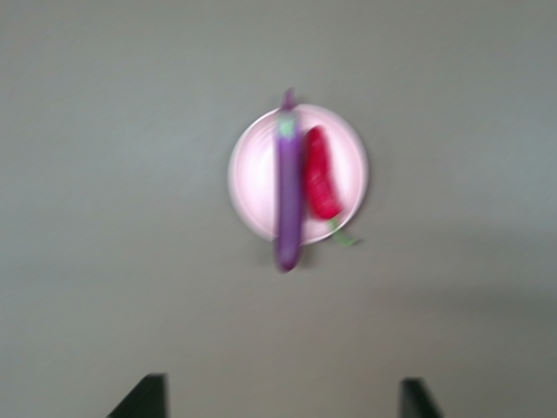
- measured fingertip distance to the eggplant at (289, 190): 414 mm
